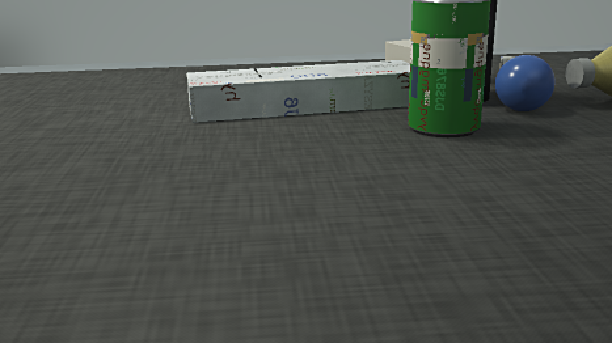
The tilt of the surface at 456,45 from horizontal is 90 degrees.
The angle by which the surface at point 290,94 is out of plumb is 0 degrees.
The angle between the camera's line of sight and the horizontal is 20 degrees.
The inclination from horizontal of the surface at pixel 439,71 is 90 degrees.
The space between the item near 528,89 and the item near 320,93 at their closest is 2.7 inches.
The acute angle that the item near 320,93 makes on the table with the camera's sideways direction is 12 degrees.
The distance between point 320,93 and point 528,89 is 8.1 inches.
